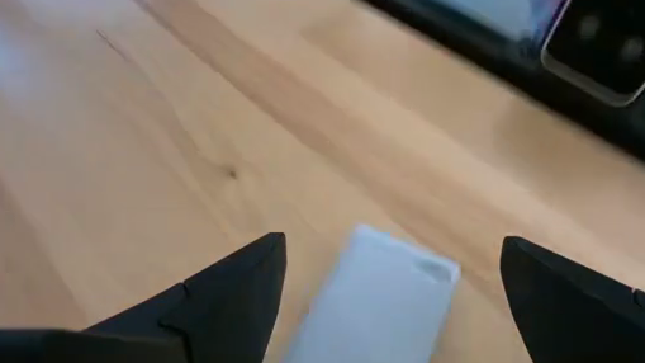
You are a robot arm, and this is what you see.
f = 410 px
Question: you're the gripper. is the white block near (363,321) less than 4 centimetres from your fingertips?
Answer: yes

